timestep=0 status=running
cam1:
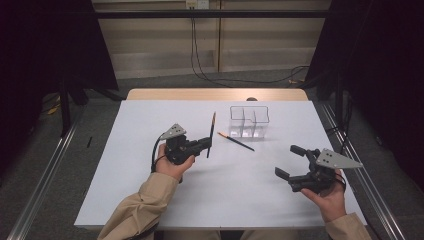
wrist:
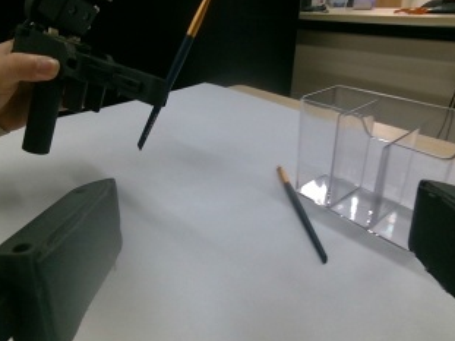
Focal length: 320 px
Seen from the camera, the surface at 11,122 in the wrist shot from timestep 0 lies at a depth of 296 millimeters.
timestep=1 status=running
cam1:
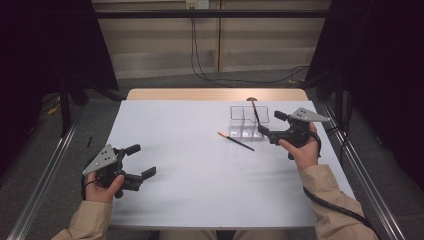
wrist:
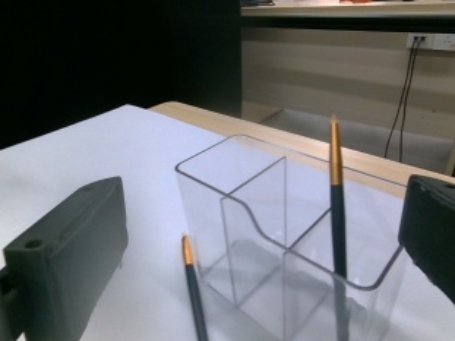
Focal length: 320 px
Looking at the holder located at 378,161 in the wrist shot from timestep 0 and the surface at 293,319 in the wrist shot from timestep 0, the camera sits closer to the surface at 293,319 in the wrist shot from timestep 0.
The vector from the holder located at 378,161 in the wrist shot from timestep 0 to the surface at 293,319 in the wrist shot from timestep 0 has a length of 132 millimeters.
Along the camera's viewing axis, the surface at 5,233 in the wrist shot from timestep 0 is 294 millimeters out.
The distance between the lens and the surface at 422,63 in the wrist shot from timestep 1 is 1187 millimeters.
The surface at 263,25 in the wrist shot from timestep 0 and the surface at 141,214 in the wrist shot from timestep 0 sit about 1131 millimeters from each other.
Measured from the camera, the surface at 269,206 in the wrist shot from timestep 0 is 313 millimeters away.
